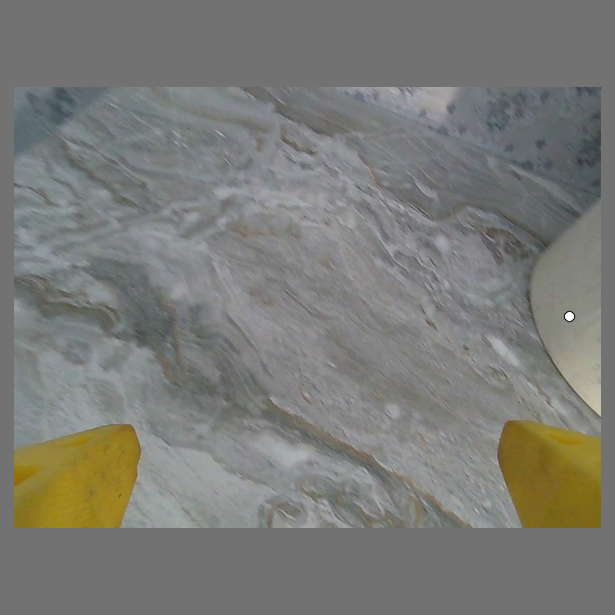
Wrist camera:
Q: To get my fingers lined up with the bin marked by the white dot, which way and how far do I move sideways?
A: 19.3 cm right
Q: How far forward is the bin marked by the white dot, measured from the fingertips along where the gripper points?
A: 17.5 cm
